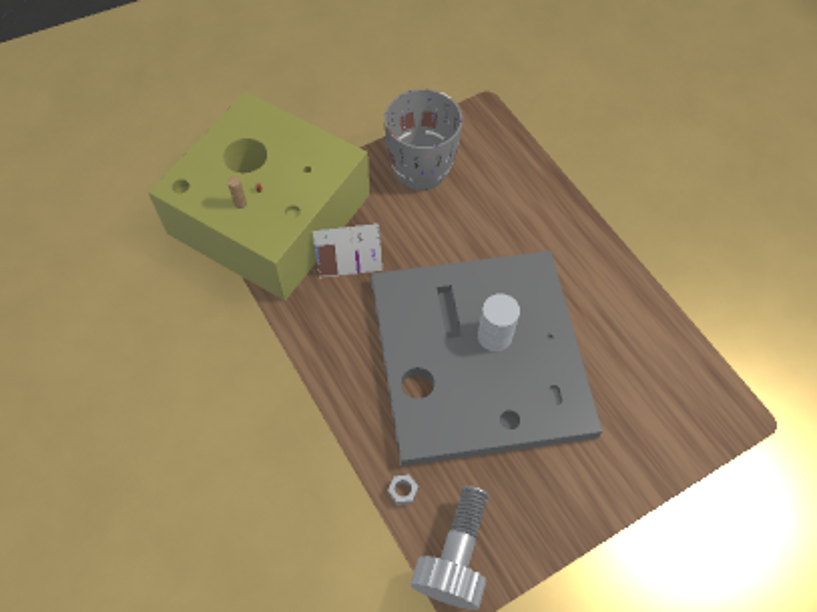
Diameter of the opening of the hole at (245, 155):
37 millimetres
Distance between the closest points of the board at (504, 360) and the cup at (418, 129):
82 millimetres
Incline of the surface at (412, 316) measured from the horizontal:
0 degrees
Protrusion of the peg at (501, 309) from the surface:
43 millimetres
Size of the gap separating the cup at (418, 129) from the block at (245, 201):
22 millimetres
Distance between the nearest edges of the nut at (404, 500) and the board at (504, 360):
10 millimetres
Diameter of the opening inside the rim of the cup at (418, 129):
62 millimetres
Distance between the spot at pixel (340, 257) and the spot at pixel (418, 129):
150 millimetres
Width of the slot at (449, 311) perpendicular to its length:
12 millimetres
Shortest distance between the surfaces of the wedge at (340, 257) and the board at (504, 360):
11 millimetres
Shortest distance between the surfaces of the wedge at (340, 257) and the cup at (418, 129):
67 millimetres
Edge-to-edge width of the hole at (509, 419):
16 millimetres
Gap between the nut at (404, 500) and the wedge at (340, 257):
183 millimetres
